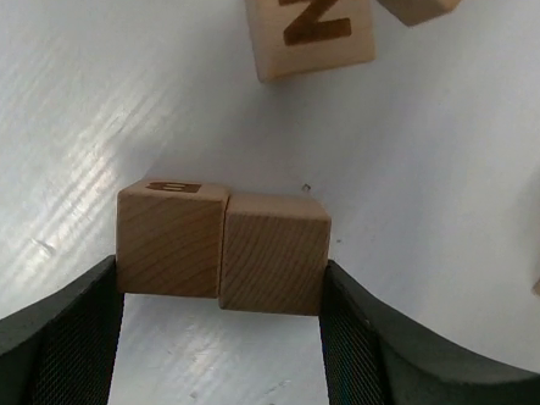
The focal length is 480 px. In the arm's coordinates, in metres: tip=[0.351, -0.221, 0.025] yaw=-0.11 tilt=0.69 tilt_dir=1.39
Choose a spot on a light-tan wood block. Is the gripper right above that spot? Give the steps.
Light-tan wood block: at (309, 7)
Spot straight below the gripper: (221, 265)
Gap right in the picture: about 0.022 m
Gap up in the picture: about 0.075 m
Picture right, in the arm's axes = (cos(yaw), sin(yaw)) = (cos(-0.11), sin(-0.11)) = (0.994, -0.110)
Picture up, in the arm's axes = (-sin(yaw), cos(yaw)) = (0.110, 0.994)
Move = gap right * picture right + gap up * picture up = 0.022 * (0.994, -0.110) + 0.075 * (0.110, 0.994) = (0.030, 0.072) m
New position = tip + move = (0.351, -0.221) + (0.030, 0.072) = (0.381, -0.149) m
Length of the move = sqrt(0.030^2 + 0.072^2) = 0.078 m
Lined up (within 0.02 m)? 0.078 >= 0.02, so no
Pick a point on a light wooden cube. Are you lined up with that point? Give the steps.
Light wooden cube: at (171, 221)
Spot straight below the gripper: (221, 265)
Gap right in the picture: about -0.015 m
Gap up in the picture: about 0.017 m
Picture right, in the arm's axes = (cos(yaw), sin(yaw)) = (cos(-0.11), sin(-0.11)) = (0.994, -0.110)
Picture up, in the arm's axes = (-sin(yaw), cos(yaw)) = (0.110, 0.994)
Move = gap right * picture right + gap up * picture up = -0.015 * (0.994, -0.110) + 0.017 * (0.110, 0.994) = (-0.013, 0.019) m
New position = tip + move = (0.351, -0.221) + (-0.013, 0.019) = (0.338, -0.202) m
Length of the move = sqrt((-0.013)^2 + 0.019^2) = 0.023 m
Lined up (within 0.02 m)? 0.023 >= 0.02, so no
